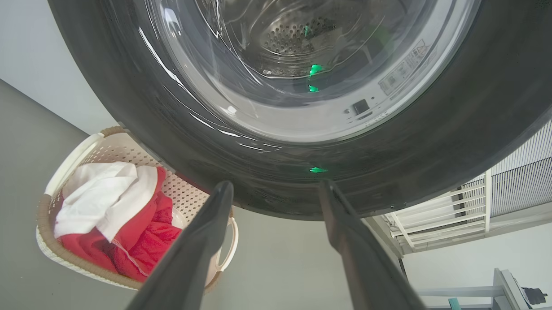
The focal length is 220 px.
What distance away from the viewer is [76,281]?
1.067 feet

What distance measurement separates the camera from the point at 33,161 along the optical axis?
0.33 m

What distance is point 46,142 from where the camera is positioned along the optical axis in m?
0.35

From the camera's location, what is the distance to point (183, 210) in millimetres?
497

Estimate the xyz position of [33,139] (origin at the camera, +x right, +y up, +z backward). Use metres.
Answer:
(-0.403, 0.026, -0.340)

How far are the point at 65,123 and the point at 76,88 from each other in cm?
8.1

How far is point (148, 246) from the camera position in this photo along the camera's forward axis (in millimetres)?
395

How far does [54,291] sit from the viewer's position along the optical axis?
298mm

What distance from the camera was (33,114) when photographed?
0.35 meters

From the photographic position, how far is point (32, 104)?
1.164 feet

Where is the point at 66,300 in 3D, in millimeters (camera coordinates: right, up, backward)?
(-327, -227, -305)

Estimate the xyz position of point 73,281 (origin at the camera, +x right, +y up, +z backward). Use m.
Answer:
(-0.327, -0.204, -0.322)

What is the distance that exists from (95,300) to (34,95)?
37.0 centimetres

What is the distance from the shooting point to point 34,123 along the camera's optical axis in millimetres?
348

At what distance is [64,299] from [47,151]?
0.24 meters
